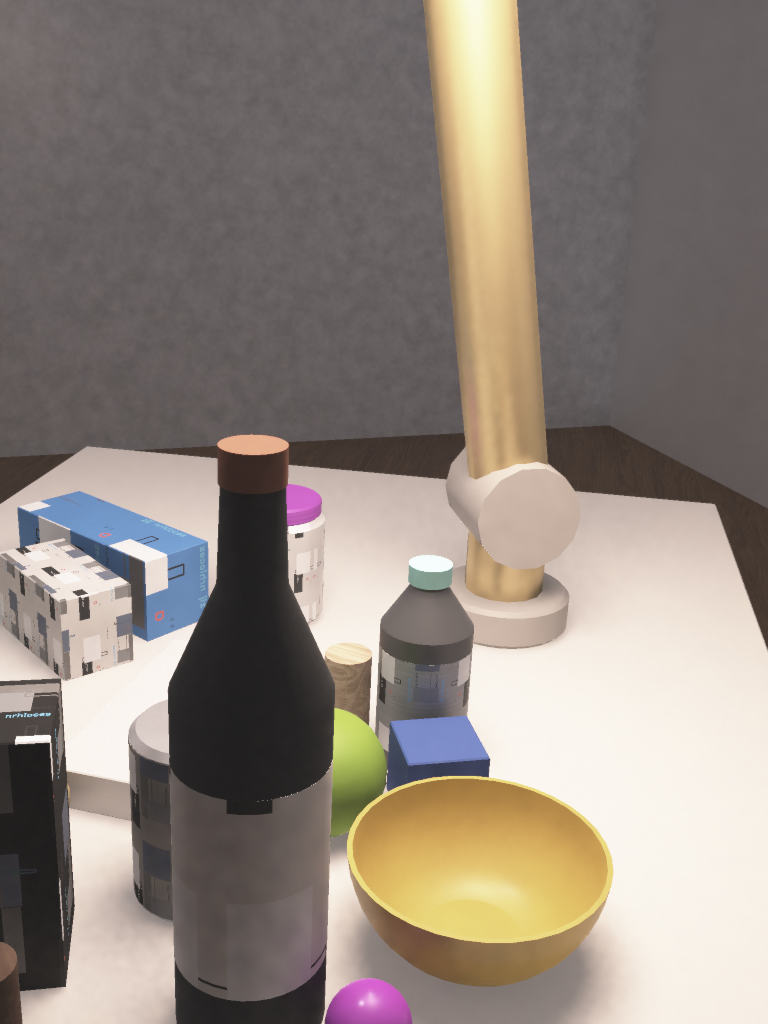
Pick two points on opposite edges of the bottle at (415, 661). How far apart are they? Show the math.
Actual size ≈ 6.3 cm
Edge pixels: (378, 659), (470, 664)
Size in pixels = √((470 - 378)² + (664 - 659)²) = 92 px
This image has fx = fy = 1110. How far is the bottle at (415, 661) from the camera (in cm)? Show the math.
Depth = focal length × actual size / size in pixels = 1110 × 6.3 / 92 = 76.0 cm
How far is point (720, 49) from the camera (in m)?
3.956
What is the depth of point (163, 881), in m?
0.617
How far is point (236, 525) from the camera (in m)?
0.469
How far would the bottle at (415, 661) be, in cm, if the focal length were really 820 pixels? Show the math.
Depth = focal length × actual size / size in pixels = 820 × 6.3 / 92 = 56.2 cm
